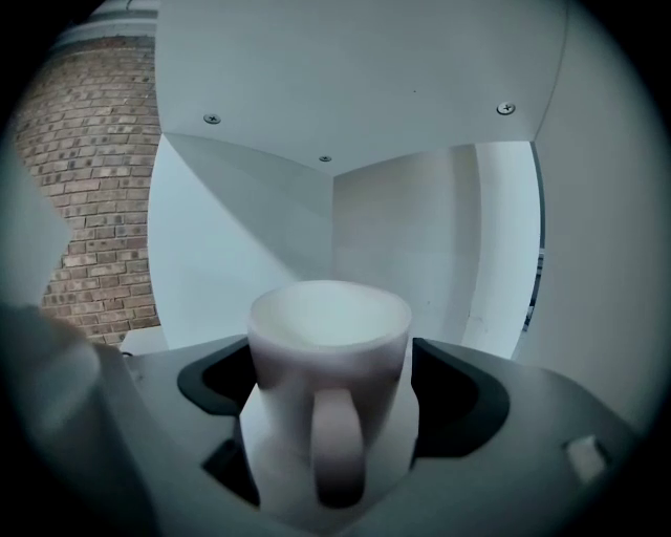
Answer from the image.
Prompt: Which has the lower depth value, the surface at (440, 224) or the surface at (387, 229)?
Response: the surface at (440, 224)

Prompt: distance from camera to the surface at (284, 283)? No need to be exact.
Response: 20 cm

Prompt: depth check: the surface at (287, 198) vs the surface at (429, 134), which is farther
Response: the surface at (287, 198)

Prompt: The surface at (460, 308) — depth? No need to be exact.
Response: 20 cm

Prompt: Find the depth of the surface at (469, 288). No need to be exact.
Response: 19 cm

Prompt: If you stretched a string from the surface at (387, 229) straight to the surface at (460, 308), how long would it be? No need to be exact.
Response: 18 cm

